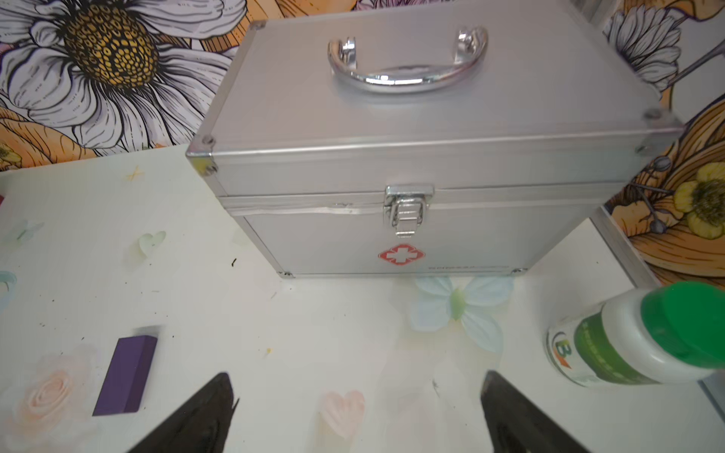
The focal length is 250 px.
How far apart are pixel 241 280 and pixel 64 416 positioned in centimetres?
18.7

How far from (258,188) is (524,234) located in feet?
0.66

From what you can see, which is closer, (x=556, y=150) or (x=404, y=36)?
(x=556, y=150)

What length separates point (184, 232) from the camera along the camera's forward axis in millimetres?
323

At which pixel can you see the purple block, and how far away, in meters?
(128, 375), 0.234 meters

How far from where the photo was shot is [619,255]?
259 millimetres

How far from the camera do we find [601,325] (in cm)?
16.3

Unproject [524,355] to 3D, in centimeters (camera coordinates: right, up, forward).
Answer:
(14.7, -9.9, 22.2)

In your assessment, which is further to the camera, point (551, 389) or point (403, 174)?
point (551, 389)

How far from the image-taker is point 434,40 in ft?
0.59

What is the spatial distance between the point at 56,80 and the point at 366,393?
52.1 cm

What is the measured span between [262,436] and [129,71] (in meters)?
0.44

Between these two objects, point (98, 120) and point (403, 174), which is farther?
point (98, 120)

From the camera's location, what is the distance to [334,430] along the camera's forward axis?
0.21m

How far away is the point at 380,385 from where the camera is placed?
22.3 cm

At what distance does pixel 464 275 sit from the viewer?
26.1 cm

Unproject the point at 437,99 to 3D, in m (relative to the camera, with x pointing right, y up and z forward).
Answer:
(0.048, 0.075, 0.151)

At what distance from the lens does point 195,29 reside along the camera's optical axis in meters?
0.30

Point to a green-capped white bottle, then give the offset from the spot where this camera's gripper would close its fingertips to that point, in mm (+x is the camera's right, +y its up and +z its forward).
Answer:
(642, 345), offset (161, -7, 47)

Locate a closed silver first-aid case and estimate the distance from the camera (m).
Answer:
(423, 148), 0.142 m
